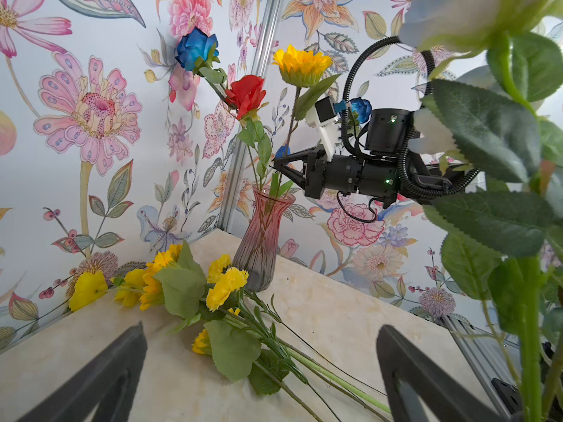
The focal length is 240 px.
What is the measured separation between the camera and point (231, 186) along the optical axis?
2.617ft

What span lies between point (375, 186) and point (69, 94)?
1.414ft

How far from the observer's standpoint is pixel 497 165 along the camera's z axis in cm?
13.6

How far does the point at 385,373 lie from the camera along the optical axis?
0.094m

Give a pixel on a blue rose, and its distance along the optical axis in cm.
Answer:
[197, 47], 37.8 cm

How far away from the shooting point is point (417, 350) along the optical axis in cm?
8.2

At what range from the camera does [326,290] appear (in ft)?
2.141

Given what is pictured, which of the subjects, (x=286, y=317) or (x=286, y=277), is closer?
(x=286, y=317)

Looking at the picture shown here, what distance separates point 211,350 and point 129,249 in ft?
0.841

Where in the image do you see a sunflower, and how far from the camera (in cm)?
[302,66], 32.2 cm

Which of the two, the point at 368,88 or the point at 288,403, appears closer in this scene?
the point at 288,403

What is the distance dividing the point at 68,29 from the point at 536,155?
433mm

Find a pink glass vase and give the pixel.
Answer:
(261, 234)

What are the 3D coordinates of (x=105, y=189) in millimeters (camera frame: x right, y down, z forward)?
(-284, -32, 358)

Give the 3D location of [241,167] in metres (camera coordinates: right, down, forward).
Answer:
(-0.139, -0.139, 0.791)

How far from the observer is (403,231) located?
0.736 m

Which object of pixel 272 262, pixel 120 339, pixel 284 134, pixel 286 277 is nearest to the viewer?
pixel 120 339

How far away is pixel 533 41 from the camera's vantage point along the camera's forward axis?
0.153m

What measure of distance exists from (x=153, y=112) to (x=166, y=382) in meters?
0.399

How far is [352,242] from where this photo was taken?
0.775 m
